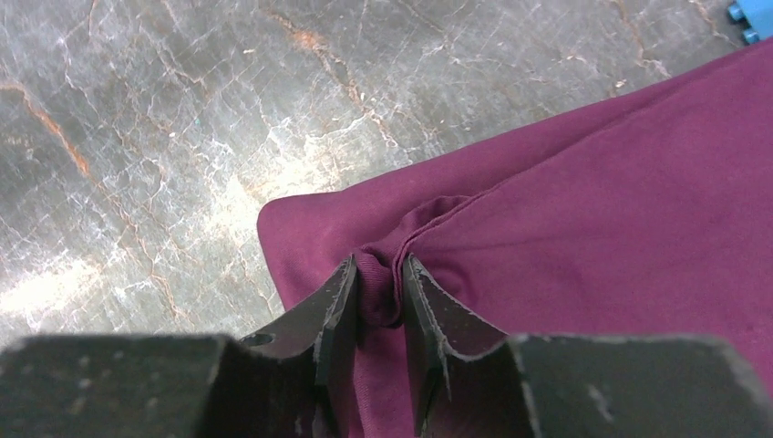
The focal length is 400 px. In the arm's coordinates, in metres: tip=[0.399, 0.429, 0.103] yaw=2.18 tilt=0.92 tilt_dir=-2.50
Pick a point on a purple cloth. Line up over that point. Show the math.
Purple cloth: at (586, 224)
Going straight down, the gripper lands at: (380, 264)
Error right in the image: about 0.088 m
Error up in the image: about 0.016 m
Image right, in the arm's axes = (cos(yaw), sin(yaw)) = (cos(2.18), sin(2.18)) = (-0.572, 0.820)
Image up, in the arm's axes = (-sin(yaw), cos(yaw)) = (-0.820, -0.572)
Move = error right * image right + error up * image up = 0.088 * (-0.572, 0.820) + 0.016 * (-0.820, -0.572) = (-0.063, 0.063) m
New position = tip + move = (0.399, 0.429) + (-0.063, 0.063) = (0.336, 0.492) m
Length of the move = sqrt((-0.063)^2 + 0.063^2) = 0.089 m
Already lined up (within 0.02 m)? 0.089 >= 0.02, so no
